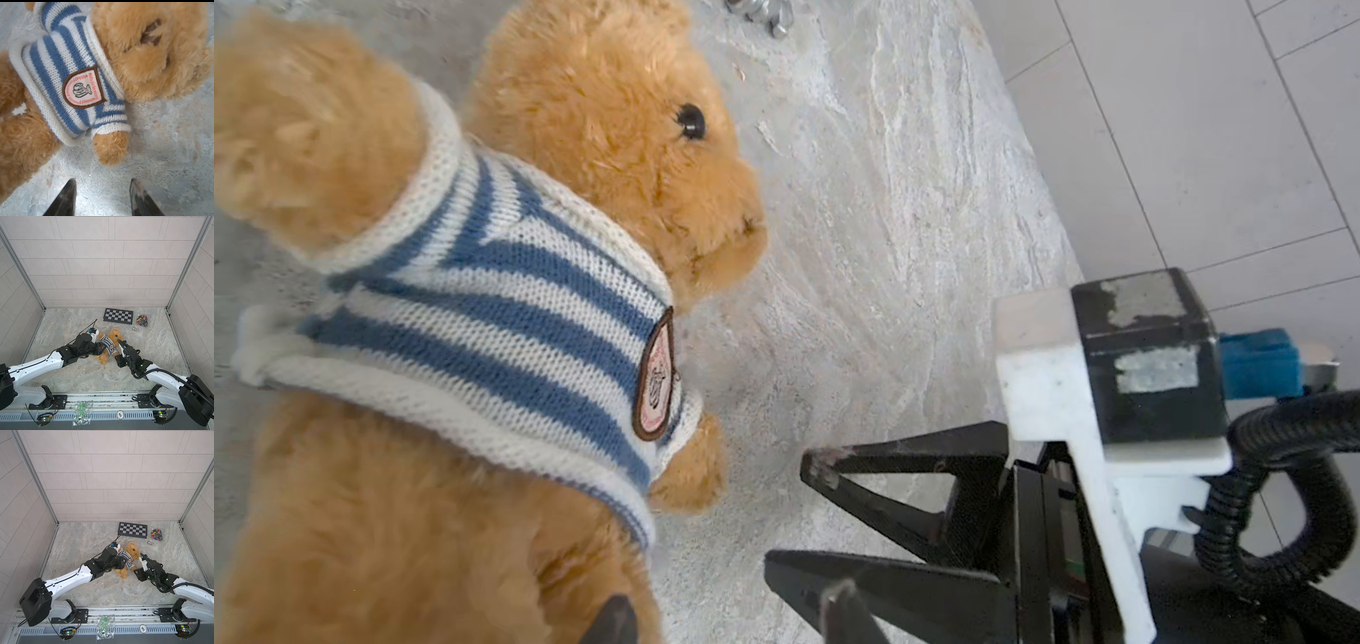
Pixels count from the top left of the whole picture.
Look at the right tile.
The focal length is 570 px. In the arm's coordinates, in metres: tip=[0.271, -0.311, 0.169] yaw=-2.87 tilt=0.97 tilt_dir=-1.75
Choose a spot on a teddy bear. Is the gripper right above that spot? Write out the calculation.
Teddy bear: at (610, 103)
Where the gripper would land: (498, 577)
Gap right in the image ≈ -0.007 m (measured in the arm's xy plane; from this camera angle, the point appears right of the landing spot)
Gap up in the image ≈ 0.130 m
Image right, in the arm's axes = (cos(yaw), sin(yaw)) = (cos(-2.87), sin(-2.87)) = (-0.963, -0.268)
Image up, in the arm's axes = (-sin(yaw), cos(yaw)) = (0.268, -0.963)
Move = gap right × image right + gap up × image up = -0.007 × (-0.963, -0.268) + 0.130 × (0.268, -0.963) = (0.042, -0.123) m
Goal = tip + move = (0.271, -0.311) + (0.042, -0.123) = (0.313, -0.434) m
Distance to move = √(0.042² + (-0.123)²) = 0.130 m
Lined up (within 0.02 m)? 0.130 ≥ 0.02, so no
